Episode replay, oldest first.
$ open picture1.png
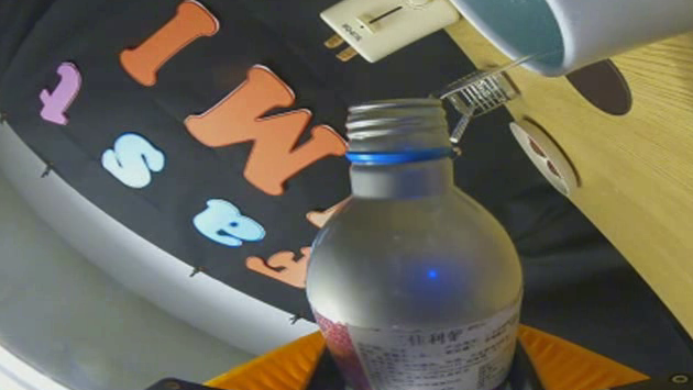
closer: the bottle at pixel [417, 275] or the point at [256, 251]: The bottle at pixel [417, 275].
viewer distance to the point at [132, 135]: 34.0 inches.
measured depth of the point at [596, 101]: 11.2 inches.
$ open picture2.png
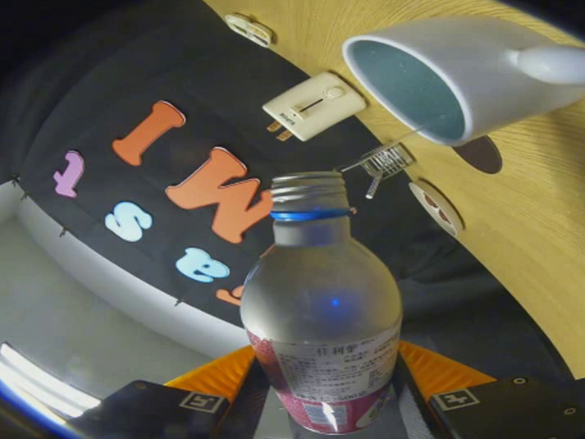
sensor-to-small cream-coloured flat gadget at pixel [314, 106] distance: 17.4 inches.
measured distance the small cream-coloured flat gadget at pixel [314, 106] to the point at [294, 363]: 18.2 inches.
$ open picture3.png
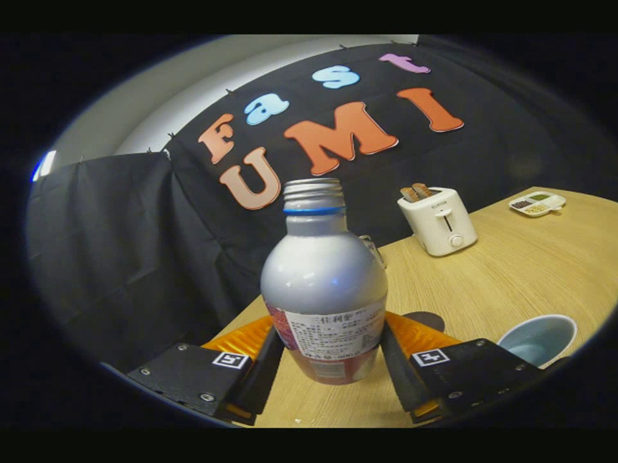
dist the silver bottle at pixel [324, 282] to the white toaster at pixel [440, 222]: 16.1 inches.
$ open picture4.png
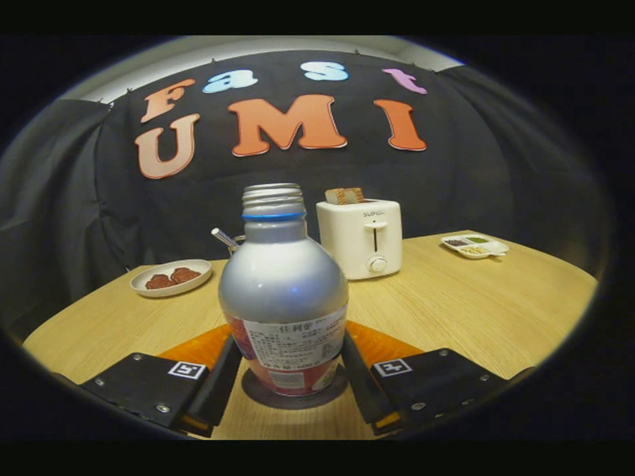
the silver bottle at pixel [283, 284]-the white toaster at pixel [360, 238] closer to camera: The silver bottle.
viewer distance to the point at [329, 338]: 3.9 inches.
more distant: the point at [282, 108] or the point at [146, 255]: The point at [146, 255].
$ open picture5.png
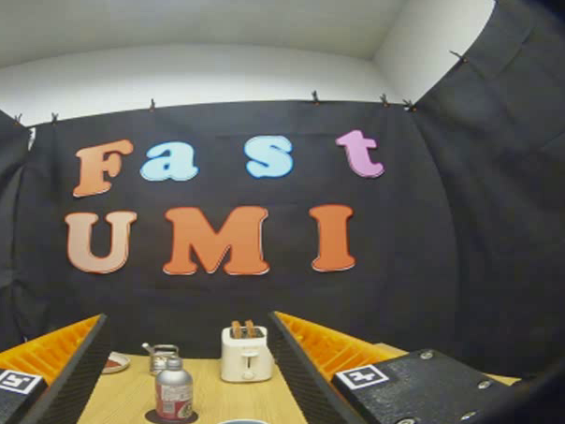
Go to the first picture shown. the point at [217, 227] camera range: 42.3 inches.
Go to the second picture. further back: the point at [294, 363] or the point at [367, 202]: The point at [367, 202].
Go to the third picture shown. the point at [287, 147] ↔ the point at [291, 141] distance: 1.4 inches.
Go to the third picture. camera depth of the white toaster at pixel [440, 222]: 15.3 inches.
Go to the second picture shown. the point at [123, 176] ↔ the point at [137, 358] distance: 57.0 inches.
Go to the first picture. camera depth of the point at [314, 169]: 37.9 inches.
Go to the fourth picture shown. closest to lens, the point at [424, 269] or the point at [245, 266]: The point at [245, 266].
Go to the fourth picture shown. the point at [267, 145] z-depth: 24.8 inches.
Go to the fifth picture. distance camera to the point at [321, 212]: 43.8 inches.
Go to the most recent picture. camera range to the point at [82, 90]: 53.6 inches.
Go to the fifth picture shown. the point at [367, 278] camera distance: 42.1 inches.
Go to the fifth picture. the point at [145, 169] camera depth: 42.8 inches.
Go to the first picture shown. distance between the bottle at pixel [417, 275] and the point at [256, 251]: 43.8 inches.
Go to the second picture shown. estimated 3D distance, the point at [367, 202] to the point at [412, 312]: 25.3 inches.
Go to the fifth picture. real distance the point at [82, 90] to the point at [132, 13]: 26.5 inches.
